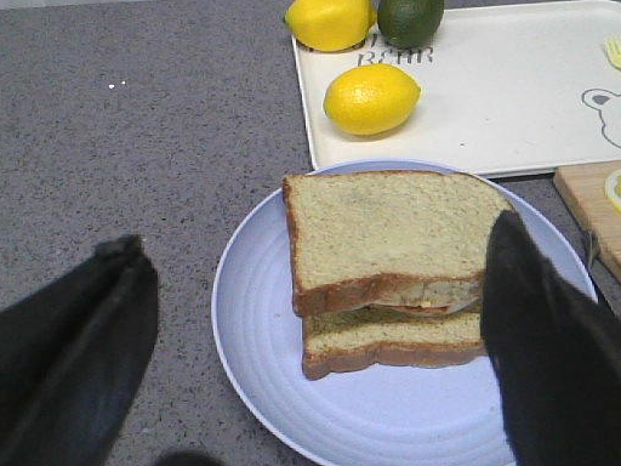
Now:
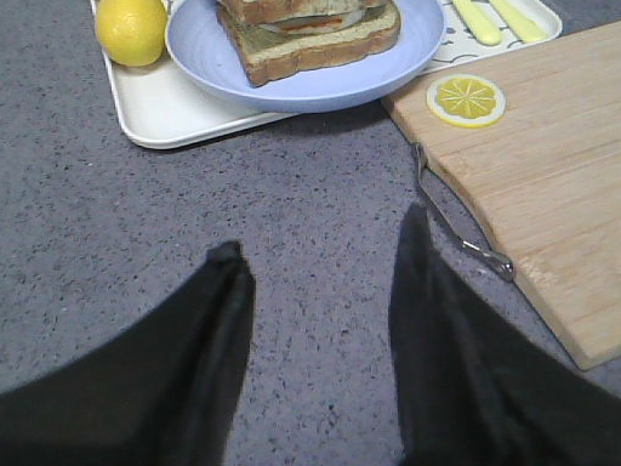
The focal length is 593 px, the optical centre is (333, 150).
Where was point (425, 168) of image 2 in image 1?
[596, 258]
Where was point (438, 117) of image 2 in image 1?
[616, 208]
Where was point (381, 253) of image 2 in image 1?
hidden
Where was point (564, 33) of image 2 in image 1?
out of view
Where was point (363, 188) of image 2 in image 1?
hidden
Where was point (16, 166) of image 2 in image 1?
[210, 182]
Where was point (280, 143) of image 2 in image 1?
hidden
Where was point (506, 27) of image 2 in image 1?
out of view
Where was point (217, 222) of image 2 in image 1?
hidden
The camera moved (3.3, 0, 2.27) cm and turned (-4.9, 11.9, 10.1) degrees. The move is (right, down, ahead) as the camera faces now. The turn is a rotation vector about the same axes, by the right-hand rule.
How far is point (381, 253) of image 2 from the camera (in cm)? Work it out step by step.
In image 1: hidden, so can't triangulate
Estimated depth ≈ 36.6 cm
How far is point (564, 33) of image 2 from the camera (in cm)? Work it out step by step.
In image 1: out of view, so can't triangulate
Estimated depth ≈ 53.3 cm
